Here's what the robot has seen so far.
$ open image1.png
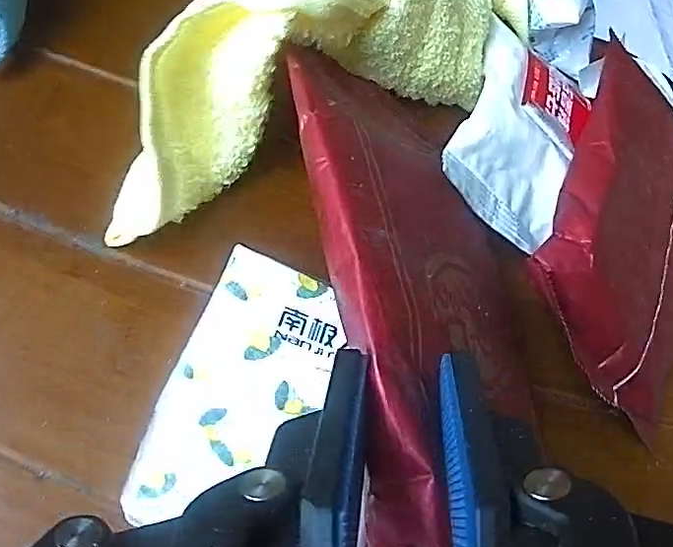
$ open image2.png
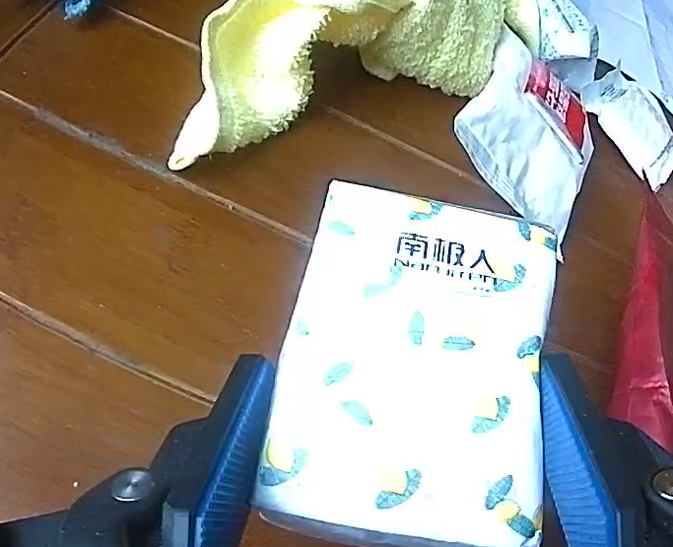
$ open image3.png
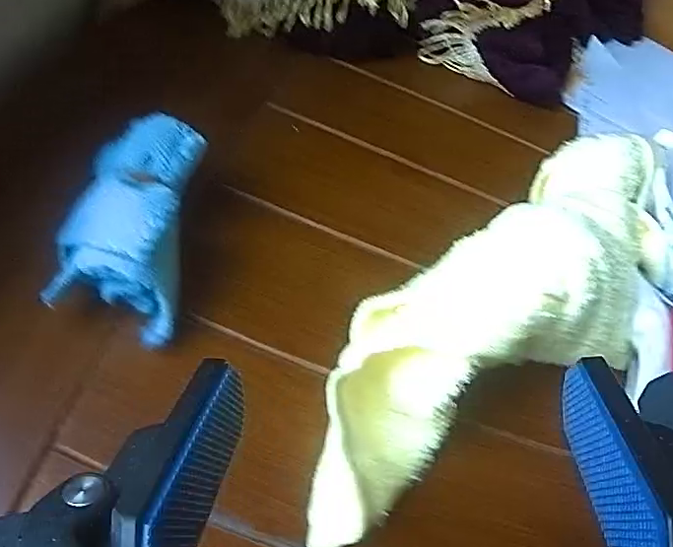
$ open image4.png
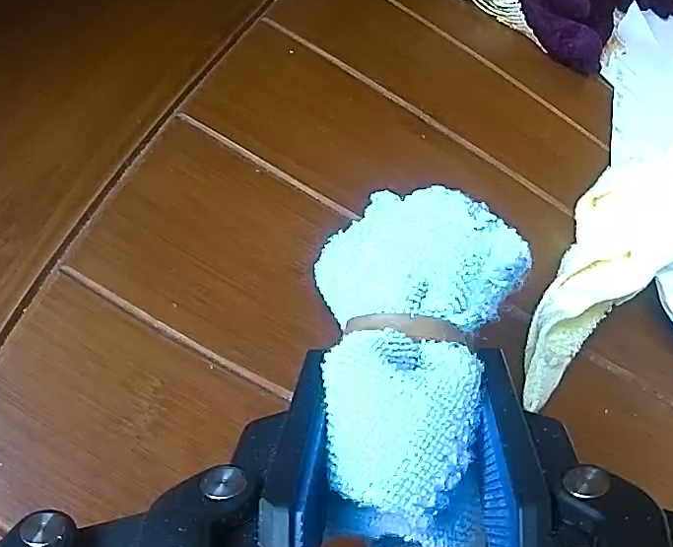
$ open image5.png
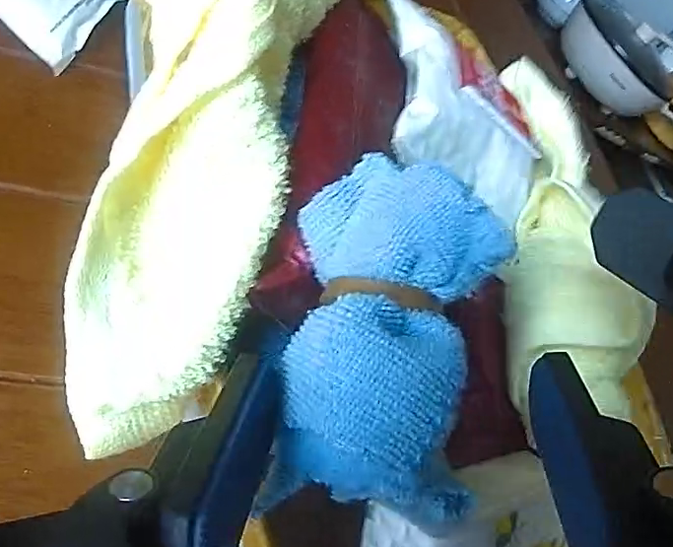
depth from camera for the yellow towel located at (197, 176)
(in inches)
About 5.2 in
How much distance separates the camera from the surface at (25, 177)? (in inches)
About 7.1 in
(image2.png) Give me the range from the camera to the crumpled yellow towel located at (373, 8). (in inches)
About 7.8 in
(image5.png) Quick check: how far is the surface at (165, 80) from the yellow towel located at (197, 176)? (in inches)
About 1.0 in
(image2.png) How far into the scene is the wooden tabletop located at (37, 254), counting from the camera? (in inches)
About 6.4 in
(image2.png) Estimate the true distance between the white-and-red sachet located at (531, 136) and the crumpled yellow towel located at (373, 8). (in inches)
About 3.1 in
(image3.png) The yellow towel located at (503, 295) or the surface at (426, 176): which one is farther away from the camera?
The surface at (426, 176)
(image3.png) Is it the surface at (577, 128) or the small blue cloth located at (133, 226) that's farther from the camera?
The surface at (577, 128)
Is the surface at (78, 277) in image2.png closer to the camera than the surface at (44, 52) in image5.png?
Yes
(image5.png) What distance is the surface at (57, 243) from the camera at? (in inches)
About 7.0 in
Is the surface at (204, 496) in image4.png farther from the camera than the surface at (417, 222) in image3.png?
No
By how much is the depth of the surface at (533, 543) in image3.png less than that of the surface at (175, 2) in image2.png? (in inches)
2.0 in
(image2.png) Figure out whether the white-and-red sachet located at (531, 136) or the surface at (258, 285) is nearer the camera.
The surface at (258, 285)
